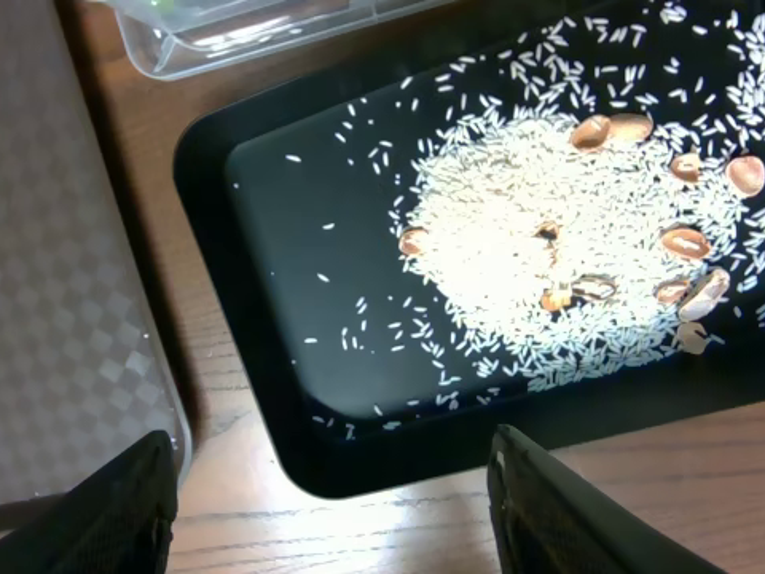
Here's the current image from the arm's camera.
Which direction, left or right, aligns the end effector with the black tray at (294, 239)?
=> left
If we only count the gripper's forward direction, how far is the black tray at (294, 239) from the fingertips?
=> around 17.8 cm
